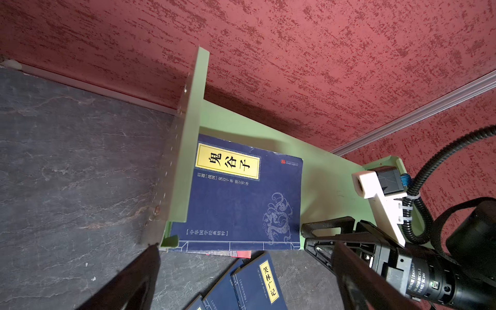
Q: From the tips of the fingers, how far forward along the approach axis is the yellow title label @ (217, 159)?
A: approx. 14.2 centimeters
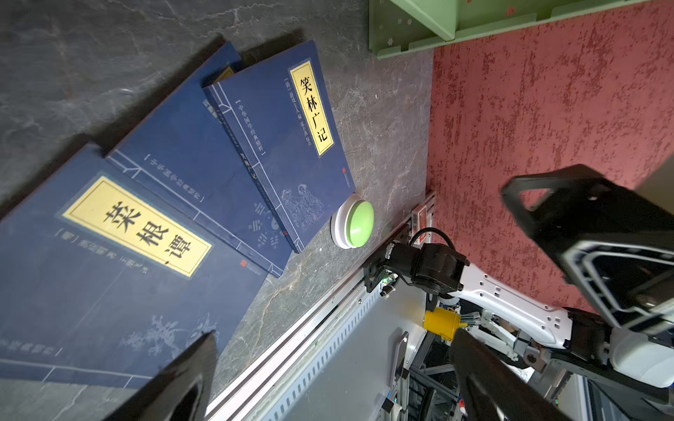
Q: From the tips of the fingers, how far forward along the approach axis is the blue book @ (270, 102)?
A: approx. 18.5 centimeters
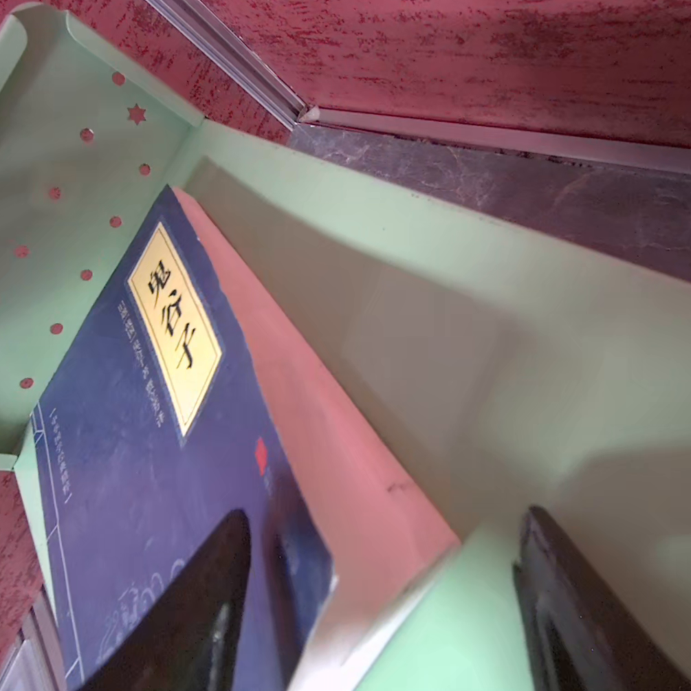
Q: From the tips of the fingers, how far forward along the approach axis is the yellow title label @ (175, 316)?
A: approx. 8.3 centimeters
